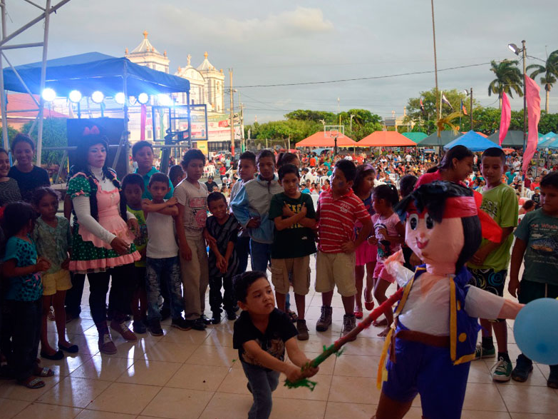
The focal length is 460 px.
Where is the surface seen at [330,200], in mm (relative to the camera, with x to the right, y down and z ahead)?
(429, -77, 3828)

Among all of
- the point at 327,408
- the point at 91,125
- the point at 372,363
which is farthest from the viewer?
the point at 91,125

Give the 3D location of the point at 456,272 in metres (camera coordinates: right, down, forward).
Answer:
(0.79, 0.28, 2.02)

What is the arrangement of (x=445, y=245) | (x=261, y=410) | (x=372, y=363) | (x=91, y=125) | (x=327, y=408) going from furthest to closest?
(x=91, y=125) → (x=372, y=363) → (x=327, y=408) → (x=261, y=410) → (x=445, y=245)

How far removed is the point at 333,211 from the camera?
3.78 meters

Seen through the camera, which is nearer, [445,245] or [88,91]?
[445,245]

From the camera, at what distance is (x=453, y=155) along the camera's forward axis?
8.96ft

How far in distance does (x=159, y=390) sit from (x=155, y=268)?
1142 millimetres

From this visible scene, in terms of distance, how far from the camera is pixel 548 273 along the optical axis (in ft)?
9.58

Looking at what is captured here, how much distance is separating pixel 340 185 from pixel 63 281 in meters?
2.27

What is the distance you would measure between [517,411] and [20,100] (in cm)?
1800

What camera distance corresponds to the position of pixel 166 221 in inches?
155

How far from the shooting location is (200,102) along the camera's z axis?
6193 centimetres

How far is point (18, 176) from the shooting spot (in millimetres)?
3844

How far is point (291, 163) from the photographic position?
408 cm

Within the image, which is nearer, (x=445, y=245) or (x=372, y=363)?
(x=445, y=245)

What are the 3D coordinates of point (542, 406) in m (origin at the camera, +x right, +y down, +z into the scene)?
(1.59, 1.18, 2.73)

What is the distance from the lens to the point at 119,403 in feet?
9.60

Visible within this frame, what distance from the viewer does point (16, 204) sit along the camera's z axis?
3092 millimetres

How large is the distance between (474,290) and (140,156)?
3.23 meters

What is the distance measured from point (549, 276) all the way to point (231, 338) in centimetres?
242

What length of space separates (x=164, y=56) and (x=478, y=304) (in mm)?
58555

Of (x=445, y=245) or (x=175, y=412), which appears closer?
(x=445, y=245)
